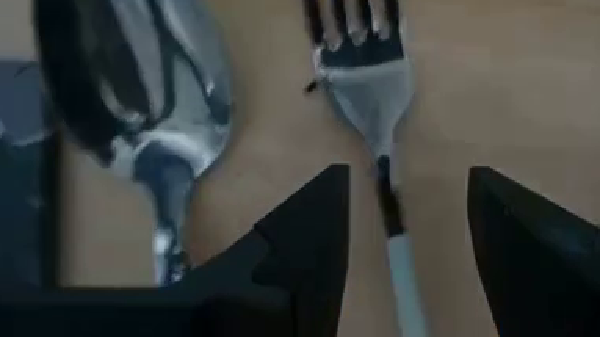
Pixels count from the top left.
Prompt: If the fork near x=359, y=61 is tapped gently on its right side as the camera sees it, so it shifts a bit, are the spoon near x=133, y=60 and the fork near x=359, y=61 further apart or closer together afterwards?
Response: closer together

Prompt: If you flipped this picture across its horizontal axis, on which side of the fork near x=359, y=61 would the spoon near x=133, y=60 be: left or right?
Response: left

